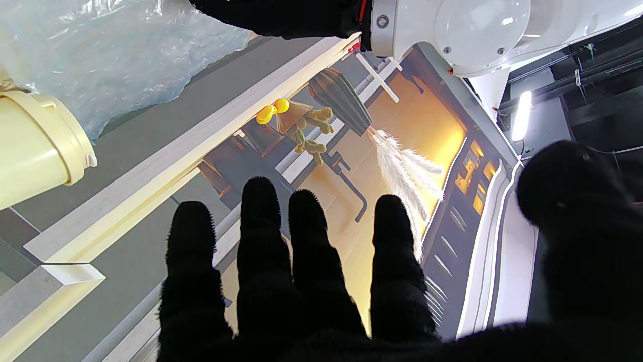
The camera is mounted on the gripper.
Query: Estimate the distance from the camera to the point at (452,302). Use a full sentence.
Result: The range from the camera to the point at (452,302) is 73.6 centimetres.
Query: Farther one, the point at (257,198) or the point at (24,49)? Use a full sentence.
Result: Out of the point at (257,198) and the point at (24,49), the one further from the camera is the point at (24,49).
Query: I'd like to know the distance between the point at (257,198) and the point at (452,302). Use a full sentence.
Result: Measured point to point, the point at (257,198) and the point at (452,302) are 79.2 centimetres apart.
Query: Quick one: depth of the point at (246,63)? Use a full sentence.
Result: The point at (246,63) has a depth from the camera of 60.3 centimetres.
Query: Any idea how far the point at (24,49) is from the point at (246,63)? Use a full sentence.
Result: The distance from the point at (24,49) to the point at (246,63) is 42.5 centimetres.
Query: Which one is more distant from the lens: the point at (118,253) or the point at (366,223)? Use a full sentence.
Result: Comparing the point at (118,253) with the point at (366,223), the object at greater depth is the point at (366,223).
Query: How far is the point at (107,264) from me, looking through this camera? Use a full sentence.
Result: In this image, the depth of the point at (107,264) is roughly 38.5 centimetres.
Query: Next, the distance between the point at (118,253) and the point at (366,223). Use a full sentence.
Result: The distance of the point at (118,253) from the point at (366,223) is about 47.6 centimetres.
